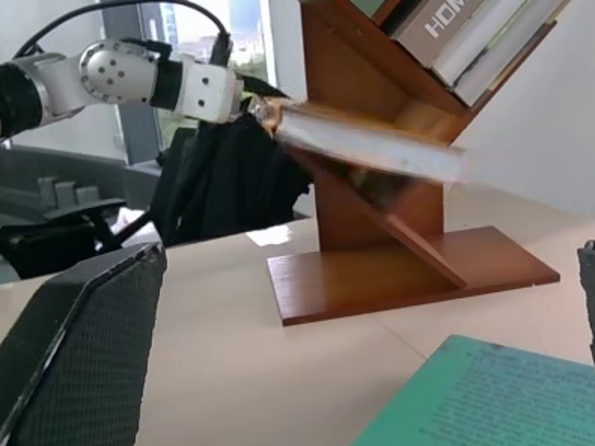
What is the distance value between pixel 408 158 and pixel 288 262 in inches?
9.29

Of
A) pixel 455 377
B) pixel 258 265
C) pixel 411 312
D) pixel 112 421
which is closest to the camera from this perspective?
pixel 112 421

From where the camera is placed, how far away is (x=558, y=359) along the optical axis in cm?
39.8

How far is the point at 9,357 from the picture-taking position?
0.067 m

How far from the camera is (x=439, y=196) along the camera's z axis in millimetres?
649

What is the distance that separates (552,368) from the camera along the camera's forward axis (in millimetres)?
390

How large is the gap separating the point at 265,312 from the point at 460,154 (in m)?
0.230

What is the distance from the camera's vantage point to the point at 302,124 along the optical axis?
0.450 m

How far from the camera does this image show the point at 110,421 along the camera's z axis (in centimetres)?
7.8

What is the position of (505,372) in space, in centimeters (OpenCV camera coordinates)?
(13.9, 10.0, 39.4)

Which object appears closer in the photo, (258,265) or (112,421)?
(112,421)

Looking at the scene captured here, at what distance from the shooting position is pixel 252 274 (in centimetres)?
65.1

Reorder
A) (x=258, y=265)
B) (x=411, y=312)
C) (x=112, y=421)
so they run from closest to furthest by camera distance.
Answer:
(x=112, y=421)
(x=411, y=312)
(x=258, y=265)

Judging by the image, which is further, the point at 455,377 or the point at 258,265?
the point at 258,265

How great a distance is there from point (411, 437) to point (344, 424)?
0.071 m

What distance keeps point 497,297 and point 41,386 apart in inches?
20.45

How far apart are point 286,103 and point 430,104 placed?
0.589ft

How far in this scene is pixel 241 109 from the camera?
49.5 cm

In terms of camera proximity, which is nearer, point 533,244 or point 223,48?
point 223,48

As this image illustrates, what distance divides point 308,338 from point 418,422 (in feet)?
0.545

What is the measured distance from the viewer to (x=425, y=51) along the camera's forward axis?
486 mm

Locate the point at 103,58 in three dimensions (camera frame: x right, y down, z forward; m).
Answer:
(-0.155, -0.132, 0.472)

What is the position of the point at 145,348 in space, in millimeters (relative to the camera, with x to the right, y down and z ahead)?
(-23, 19, 92)
